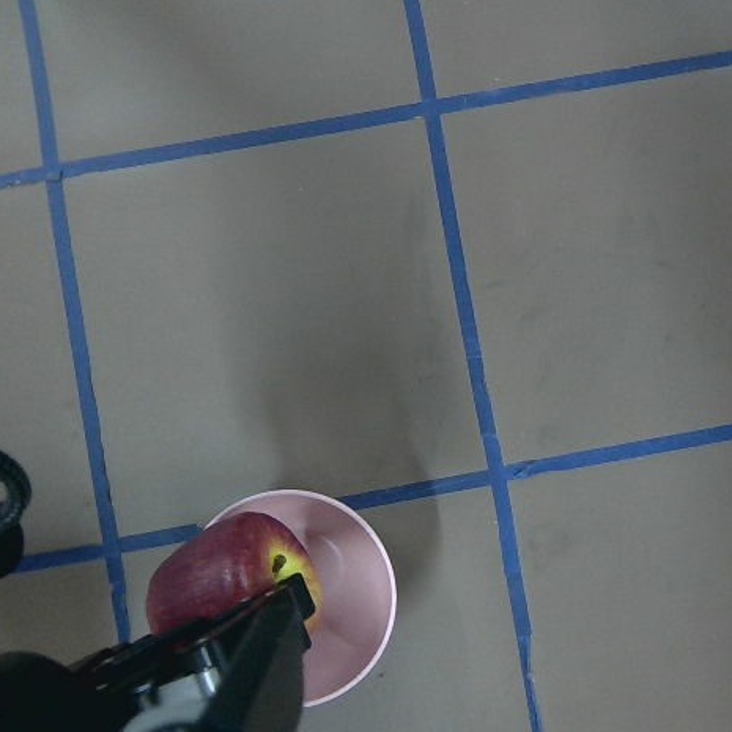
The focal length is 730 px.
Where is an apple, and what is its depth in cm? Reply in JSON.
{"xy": [218, 575], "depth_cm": 34.9}
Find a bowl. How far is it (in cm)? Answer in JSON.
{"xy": [359, 608], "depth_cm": 44.3}
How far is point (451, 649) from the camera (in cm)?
45.5
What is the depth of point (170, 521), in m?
0.45
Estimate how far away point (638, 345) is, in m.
0.46
